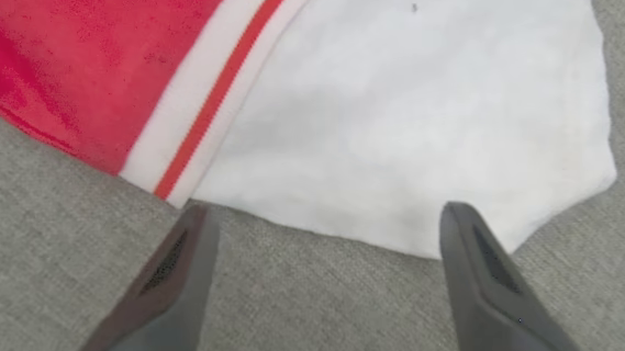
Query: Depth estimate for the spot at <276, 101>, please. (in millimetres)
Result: 145 mm
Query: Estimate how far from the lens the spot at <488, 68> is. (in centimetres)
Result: 15.6 cm
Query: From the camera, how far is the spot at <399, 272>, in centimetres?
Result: 15.4 cm
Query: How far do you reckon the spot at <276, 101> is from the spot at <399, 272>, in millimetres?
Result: 58 mm
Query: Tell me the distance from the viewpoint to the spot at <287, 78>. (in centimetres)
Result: 14.4 cm
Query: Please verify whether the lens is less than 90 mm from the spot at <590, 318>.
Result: nope
